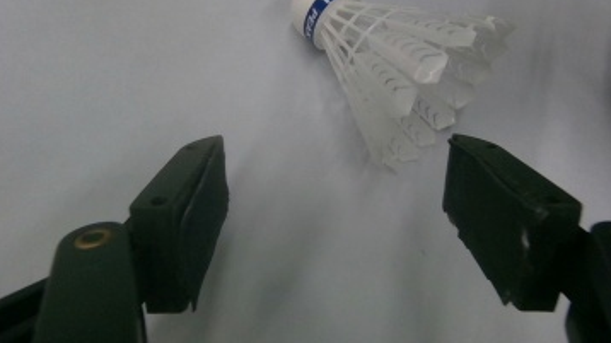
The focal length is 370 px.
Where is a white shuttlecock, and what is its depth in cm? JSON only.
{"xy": [410, 55], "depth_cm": 11.0}
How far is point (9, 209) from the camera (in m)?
0.108
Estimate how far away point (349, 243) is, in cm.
13.0
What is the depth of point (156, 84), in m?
0.137
